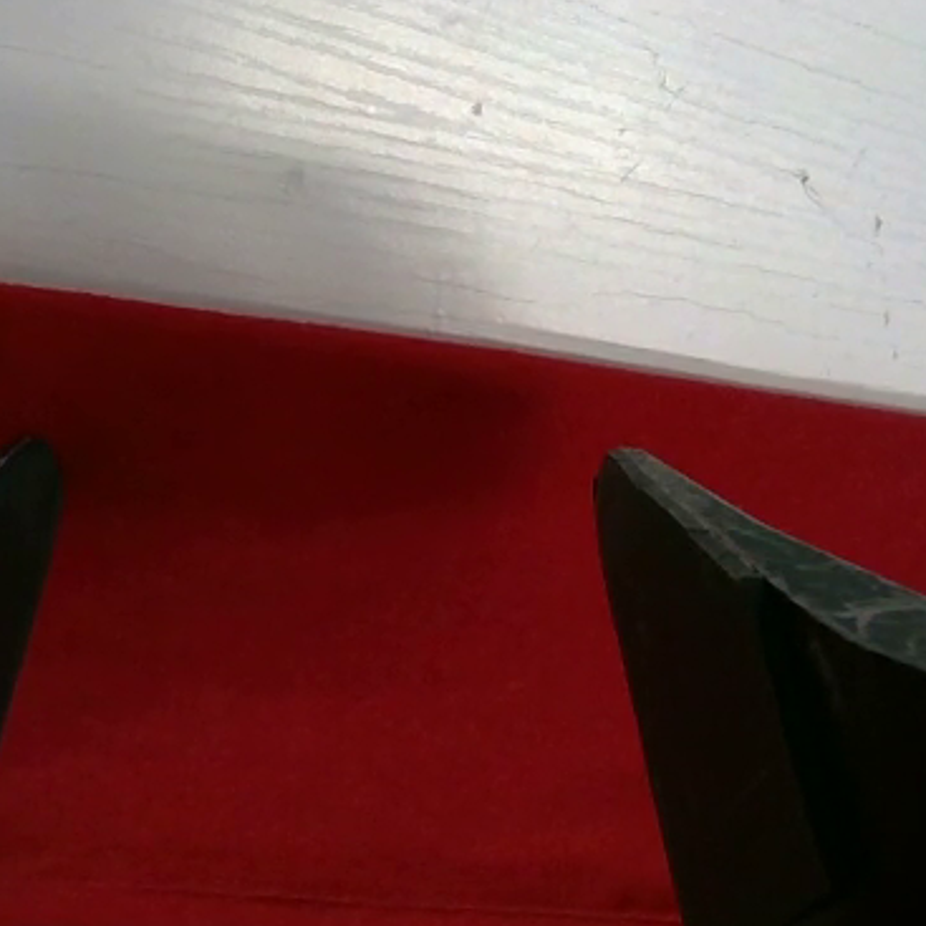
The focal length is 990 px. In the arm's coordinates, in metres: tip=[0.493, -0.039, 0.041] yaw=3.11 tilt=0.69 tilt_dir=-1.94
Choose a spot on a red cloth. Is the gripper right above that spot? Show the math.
Red cloth: at (321, 715)
Going straight down, the gripper lands at: (299, 435)
Error right in the picture: about 0.004 m
Error up in the picture: about -0.055 m
Picture right, in the arm's axes = (cos(yaw), sin(yaw)) = (cos(3.11), sin(3.11)) = (-1.000, 0.032)
Picture up, in the arm's axes = (-sin(yaw), cos(yaw)) = (-0.032, -1.000)
Move = error right * picture right + error up * picture up = 0.004 * (-1.000, 0.032) + (-0.055) * (-0.032, -1.000) = (-0.002, 0.055) m
Target = tip + move = (0.493, -0.039) + (-0.002, 0.055) = (0.491, 0.016) m
Length of the move = sqrt((-0.002)^2 + 0.055^2) = 0.055 m
Lined up (within 0.02 m)? 0.055 >= 0.02, so no
